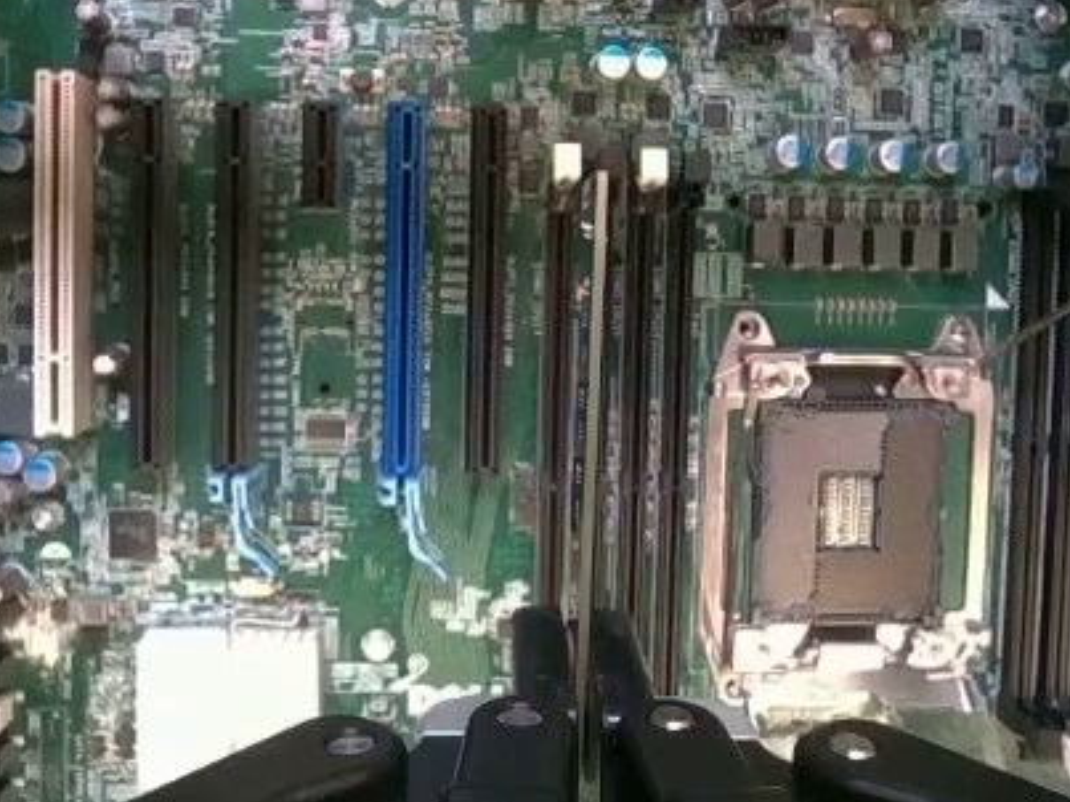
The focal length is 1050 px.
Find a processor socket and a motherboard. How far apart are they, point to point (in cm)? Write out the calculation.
Processor socket: at (842, 497), depth ≈ 27.0 cm
Motherboard: at (306, 211), depth ≈ 25.9 cm
Gap across the image ≈ 15.5 cm
Depth gap = 27.0 − 25.9 = 1.1 cm
Straight-line distance = √(gap across the image² + depth gap²) = √(15.5² + 1.1²) = 15.5 cm
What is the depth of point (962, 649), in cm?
27.3
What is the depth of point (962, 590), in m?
0.27
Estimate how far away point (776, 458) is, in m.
0.27
